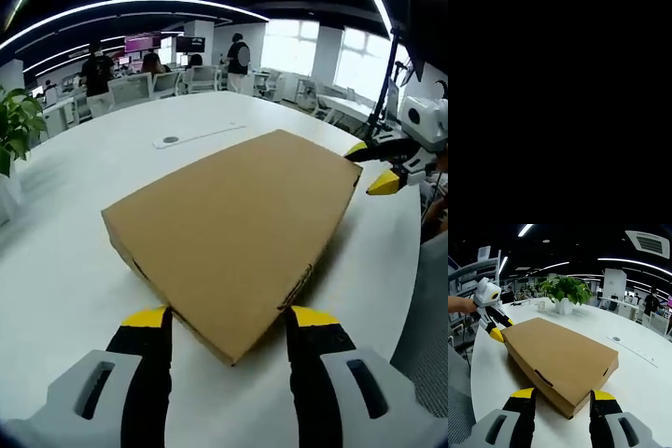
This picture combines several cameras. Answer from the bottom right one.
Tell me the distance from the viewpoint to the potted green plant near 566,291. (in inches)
Approx. 24.3 inches.
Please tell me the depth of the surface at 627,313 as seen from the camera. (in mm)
Approx. 2431 millimeters.
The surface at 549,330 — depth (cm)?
Approx. 26.1 centimeters.
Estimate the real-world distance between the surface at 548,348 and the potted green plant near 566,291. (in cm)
Approx. 53.8 centimeters.
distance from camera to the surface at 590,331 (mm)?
Approx. 491 millimeters.
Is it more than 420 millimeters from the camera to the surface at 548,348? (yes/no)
No.
